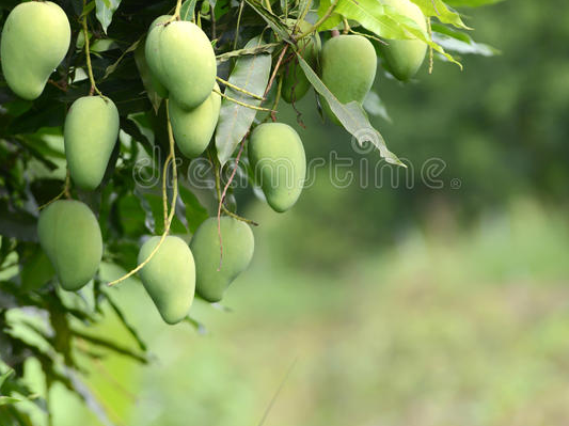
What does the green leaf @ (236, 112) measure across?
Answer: 0.04 metres.
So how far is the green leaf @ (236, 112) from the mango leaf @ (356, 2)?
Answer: 0.17 metres.
